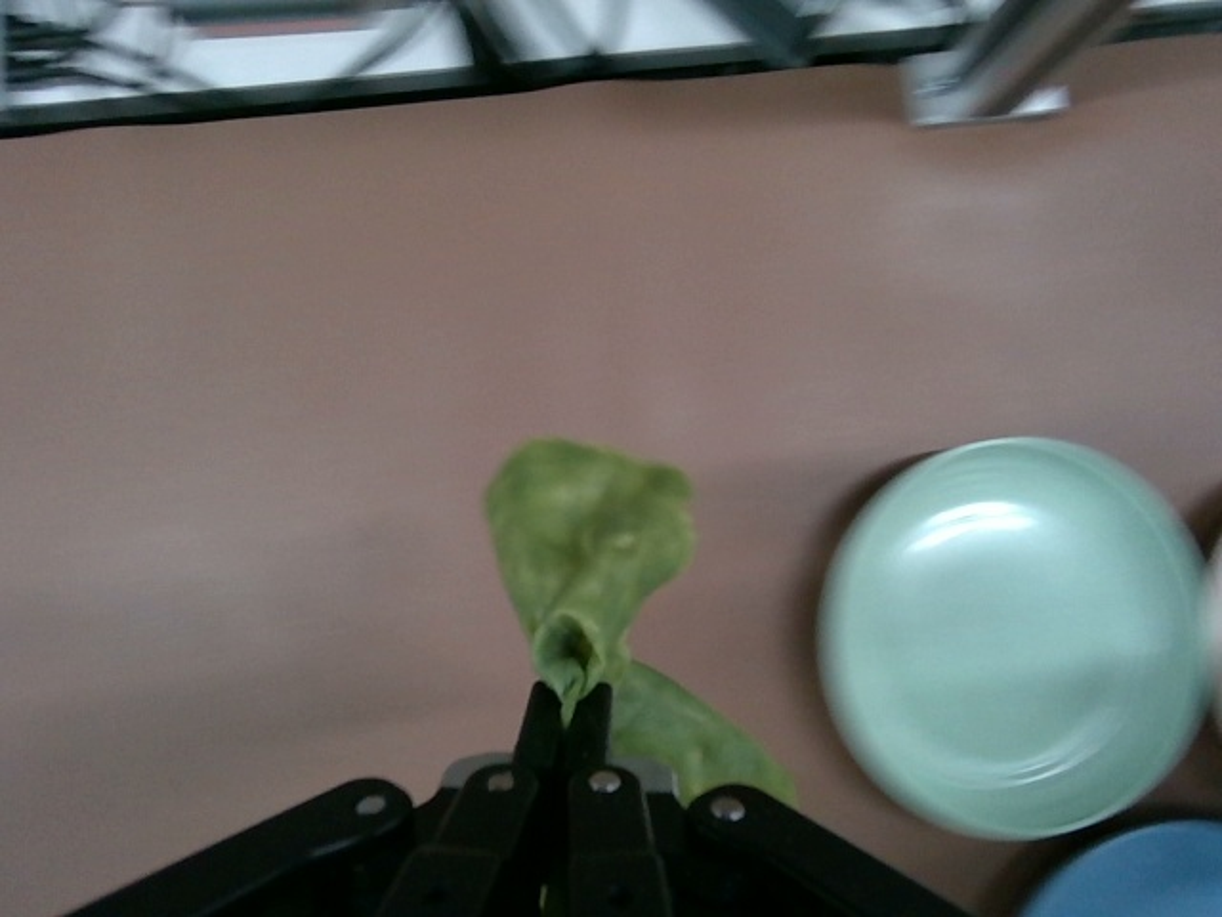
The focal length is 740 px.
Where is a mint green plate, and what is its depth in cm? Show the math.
Pixel: (1016, 635)
Endpoints: (1011, 438), (1011, 839)
Size in the image = 839 − 438 = 401 px
Physical size ≈ 19.6 cm
Depth = focal length × physical size ÷ size in the image = 740 × 19.6 ÷ 401 = 36.2 cm
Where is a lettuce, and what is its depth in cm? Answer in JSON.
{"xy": [594, 554], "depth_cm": 15.6}
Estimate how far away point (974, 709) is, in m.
0.37
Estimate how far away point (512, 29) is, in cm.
39.3
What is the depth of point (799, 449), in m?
0.39
